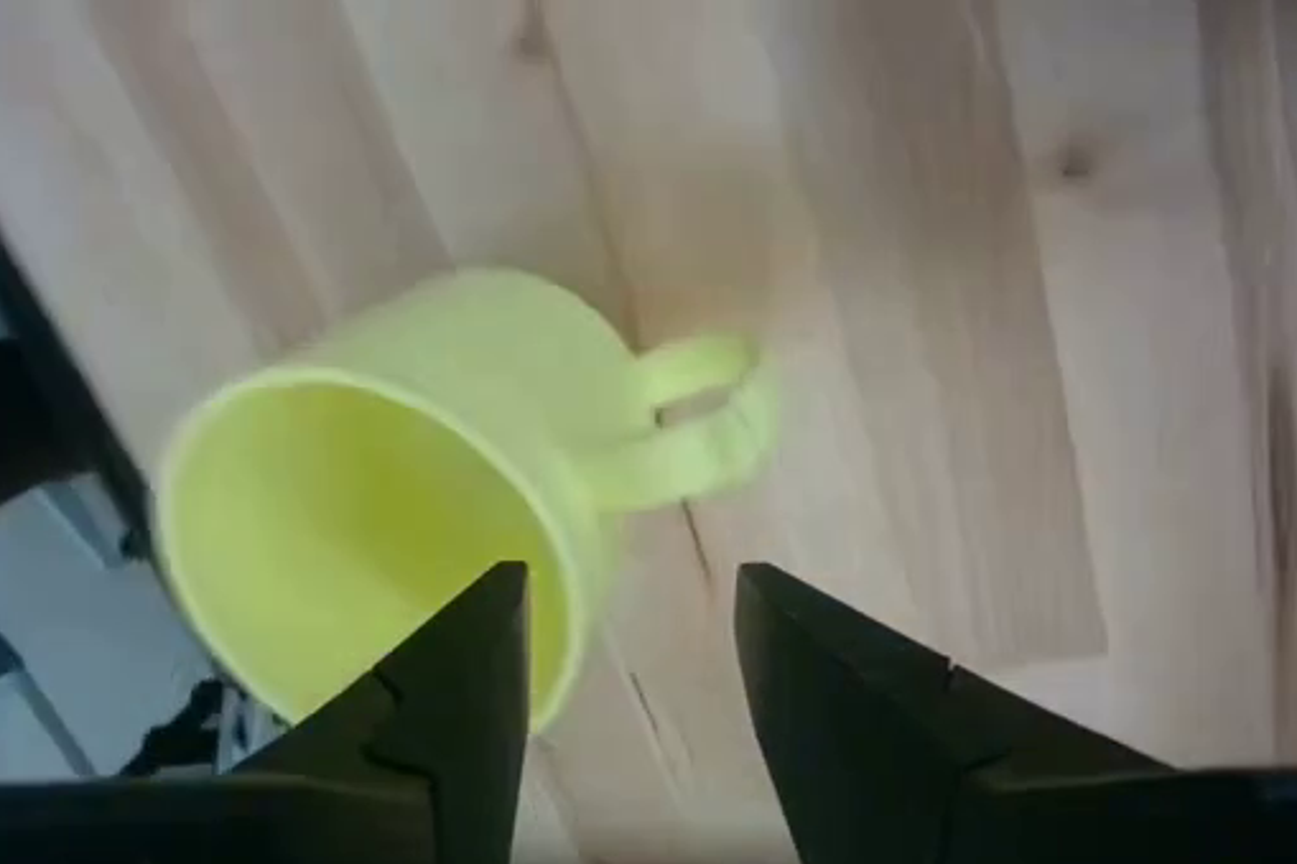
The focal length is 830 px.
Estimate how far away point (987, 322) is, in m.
0.185
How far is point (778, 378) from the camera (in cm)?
20.4
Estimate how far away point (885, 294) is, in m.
0.189
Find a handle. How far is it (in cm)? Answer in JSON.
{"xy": [694, 457], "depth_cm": 13.6}
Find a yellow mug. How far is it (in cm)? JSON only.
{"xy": [439, 449], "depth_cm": 20.2}
